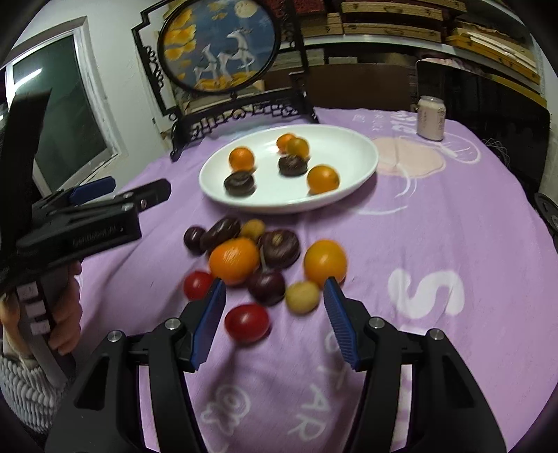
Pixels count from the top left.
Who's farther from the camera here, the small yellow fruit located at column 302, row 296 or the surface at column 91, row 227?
The small yellow fruit located at column 302, row 296.
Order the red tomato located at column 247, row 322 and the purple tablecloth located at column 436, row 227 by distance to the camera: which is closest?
The red tomato.
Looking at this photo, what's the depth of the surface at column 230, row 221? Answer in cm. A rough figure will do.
20 centimeters.
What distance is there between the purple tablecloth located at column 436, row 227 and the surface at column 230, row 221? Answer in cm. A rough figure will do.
21 centimeters.
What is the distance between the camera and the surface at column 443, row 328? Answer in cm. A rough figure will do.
11 centimeters.
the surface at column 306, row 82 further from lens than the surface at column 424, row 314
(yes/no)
Yes.
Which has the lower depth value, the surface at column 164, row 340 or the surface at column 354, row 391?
The surface at column 164, row 340.
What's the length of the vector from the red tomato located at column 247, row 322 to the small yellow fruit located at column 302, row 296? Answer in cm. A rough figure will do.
4 centimeters.
